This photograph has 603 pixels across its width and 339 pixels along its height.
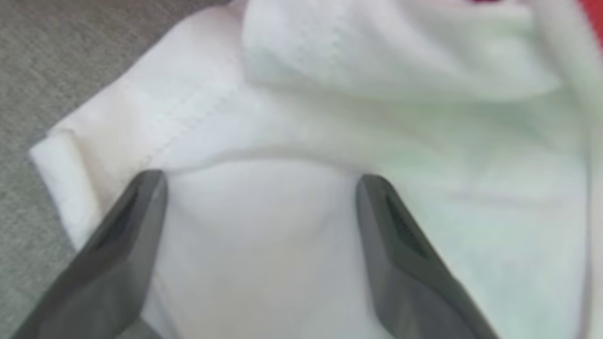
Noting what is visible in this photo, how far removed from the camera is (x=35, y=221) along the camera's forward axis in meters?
0.08

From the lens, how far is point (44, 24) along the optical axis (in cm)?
9.1

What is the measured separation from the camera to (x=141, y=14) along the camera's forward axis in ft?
0.31

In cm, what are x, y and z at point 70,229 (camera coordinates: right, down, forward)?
(-4.1, 1.1, 8.2)

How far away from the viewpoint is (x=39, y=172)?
8.5 centimetres

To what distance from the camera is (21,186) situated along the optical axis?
0.09 meters

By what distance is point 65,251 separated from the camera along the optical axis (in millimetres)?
83

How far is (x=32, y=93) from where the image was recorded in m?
0.09

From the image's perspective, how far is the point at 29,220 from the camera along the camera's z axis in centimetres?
8.3

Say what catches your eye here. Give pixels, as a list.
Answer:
- white sleeve [328, 87]
